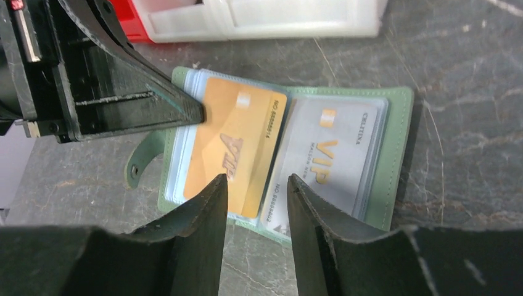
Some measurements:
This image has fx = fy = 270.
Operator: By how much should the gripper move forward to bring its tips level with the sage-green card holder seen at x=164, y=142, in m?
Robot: around 0.045 meters
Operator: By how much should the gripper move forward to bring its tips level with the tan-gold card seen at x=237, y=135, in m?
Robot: around 0.034 meters
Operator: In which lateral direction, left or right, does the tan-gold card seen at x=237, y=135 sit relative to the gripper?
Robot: left
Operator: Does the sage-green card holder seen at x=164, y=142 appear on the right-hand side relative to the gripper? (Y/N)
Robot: N
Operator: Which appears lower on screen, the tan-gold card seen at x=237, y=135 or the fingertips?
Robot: the fingertips
